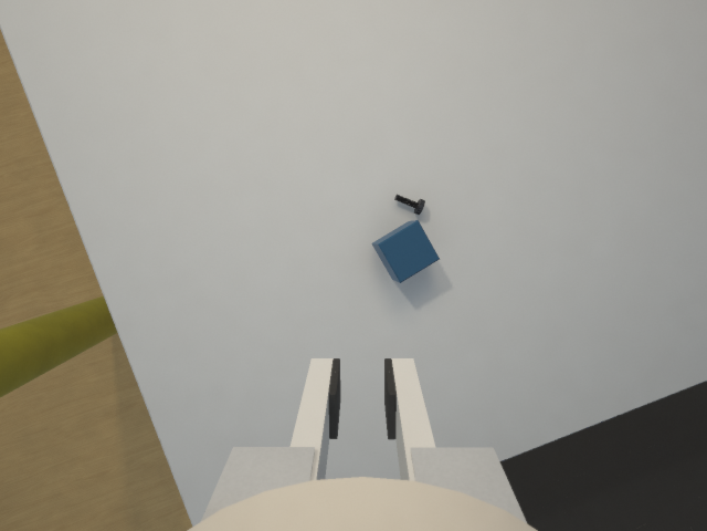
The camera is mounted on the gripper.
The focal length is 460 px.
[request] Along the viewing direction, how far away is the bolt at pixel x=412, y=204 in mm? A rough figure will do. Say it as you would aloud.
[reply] Four hundred eighteen millimetres
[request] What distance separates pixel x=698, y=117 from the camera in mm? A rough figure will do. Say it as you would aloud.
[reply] Four hundred fifty-eight millimetres
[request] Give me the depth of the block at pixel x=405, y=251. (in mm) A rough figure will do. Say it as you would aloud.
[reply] Three hundred ninety-three millimetres
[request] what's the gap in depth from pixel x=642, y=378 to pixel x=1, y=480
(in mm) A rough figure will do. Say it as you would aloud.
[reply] Six hundred eighty-six millimetres
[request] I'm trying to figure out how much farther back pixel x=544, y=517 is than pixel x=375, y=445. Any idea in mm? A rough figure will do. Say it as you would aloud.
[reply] Two hundred fifty millimetres
